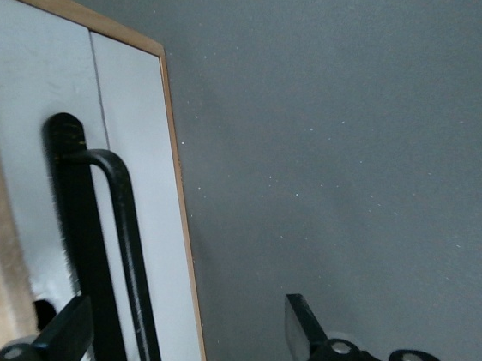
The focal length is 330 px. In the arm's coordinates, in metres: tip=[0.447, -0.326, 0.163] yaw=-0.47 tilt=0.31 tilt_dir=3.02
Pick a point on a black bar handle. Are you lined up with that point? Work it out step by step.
Black bar handle: at (126, 256)
Spot straight below the gripper: (249, 221)
Offset right in the image ≈ -0.039 m
Offset up in the image ≈ 0.025 m (measured parallel to the ground, though from here the point appears below the landing spot)
Image right, in the arm's axes = (cos(yaw), sin(yaw)) = (cos(-0.47), sin(-0.47)) = (0.892, -0.453)
Image up, in the arm's axes = (-sin(yaw), cos(yaw)) = (0.453, 0.892)
Move = offset right * image right + offset up * image up = -0.039 * (0.892, -0.453) + 0.025 * (0.453, 0.892) = (-0.023, 0.040) m
New position = tip + move = (0.447, -0.326) + (-0.023, 0.040) = (0.424, -0.286) m
Distance to move = sqrt((-0.023)^2 + 0.040^2) = 0.046 m
Lined up (within 0.02 m)? 0.046 >= 0.02, so no
